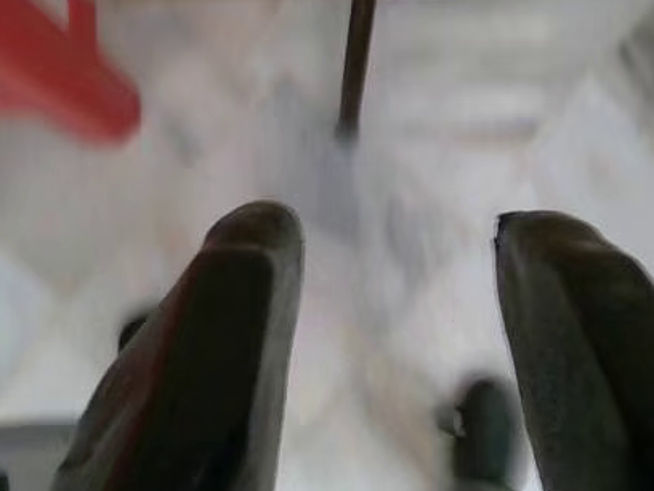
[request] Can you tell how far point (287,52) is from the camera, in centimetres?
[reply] 69.7 centimetres
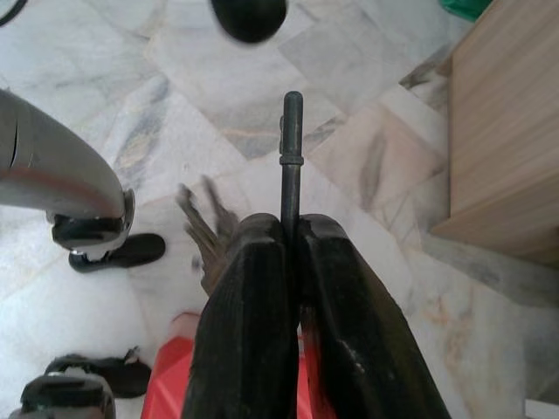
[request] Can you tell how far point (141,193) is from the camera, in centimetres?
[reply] 81.8 centimetres
